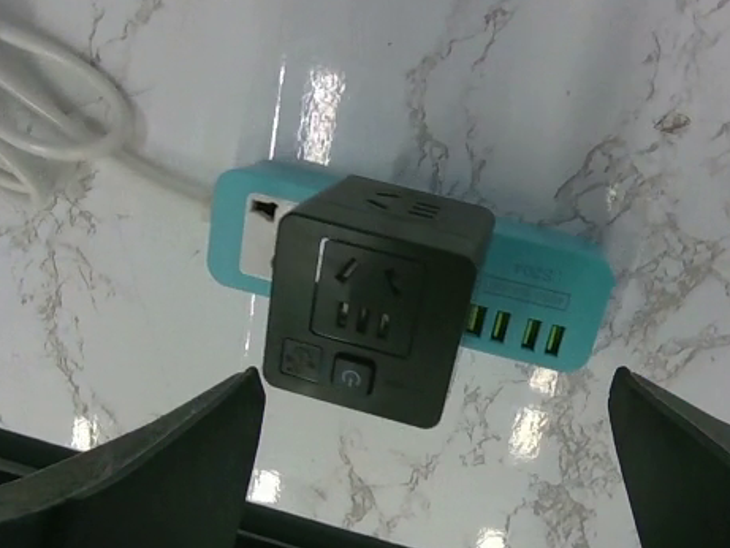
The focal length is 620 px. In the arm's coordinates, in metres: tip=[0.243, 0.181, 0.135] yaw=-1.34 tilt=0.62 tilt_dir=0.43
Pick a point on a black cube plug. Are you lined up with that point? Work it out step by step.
Black cube plug: at (376, 263)
Spot straight below the gripper: (451, 342)
Error right in the image ≈ -0.021 m
Error up in the image ≈ 0.024 m
Image right, in the arm's axes = (cos(yaw), sin(yaw)) = (cos(-1.34), sin(-1.34)) = (0.229, -0.973)
Image up, in the arm's axes = (-sin(yaw), cos(yaw)) = (0.973, 0.229)
Move = error right · image right + error up · image up = -0.021 · (0.229, -0.973) + 0.024 · (0.973, 0.229) = (0.019, 0.026) m
New position = tip + move = (0.243, 0.181) + (0.019, 0.026) = (0.262, 0.207) m
Length of the move = √(0.019² + 0.026²) = 0.032 m
Lined up (within 0.02 m)? 0.032 ≥ 0.02, so no
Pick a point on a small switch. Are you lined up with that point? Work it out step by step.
Small switch: at (352, 374)
Spot straight below the gripper: (451, 342)
Error right in the image ≈ -0.031 m
Error up in the image ≈ -0.011 m
Image right, in the arm's axes = (cos(yaw), sin(yaw)) = (cos(-1.34), sin(-1.34)) = (0.229, -0.973)
Image up, in the arm's axes = (-sin(yaw), cos(yaw)) = (0.973, 0.229)
Move = error right · image right + error up · image up = -0.031 · (0.229, -0.973) + (-0.011) · (0.973, 0.229) = (-0.018, 0.028) m
New position = tip + move = (0.243, 0.181) + (-0.018, 0.028) = (0.225, 0.209) m
Length of the move = √((-0.018)² + 0.028²) = 0.033 m
Lined up (within 0.02 m)? 0.033 ≥ 0.02, so no
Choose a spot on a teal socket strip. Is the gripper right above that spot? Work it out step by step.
Teal socket strip: at (545, 284)
Spot straight below the gripper: (451, 342)
Error right in the image ≈ 0.028 m
Error up in the image ≈ 0.005 m
Image right, in the arm's axes = (cos(yaw), sin(yaw)) = (cos(-1.34), sin(-1.34)) = (0.229, -0.973)
Image up, in the arm's axes = (-sin(yaw), cos(yaw)) = (0.973, 0.229)
Move = error right · image right + error up · image up = 0.028 · (0.229, -0.973) + 0.005 · (0.973, 0.229) = (0.011, -0.026) m
New position = tip + move = (0.243, 0.181) + (0.011, -0.026) = (0.254, 0.155) m
Length of the move = √(0.011² + (-0.026)²) = 0.028 m
Lined up (within 0.02 m)? 0.028 ≥ 0.02, so no
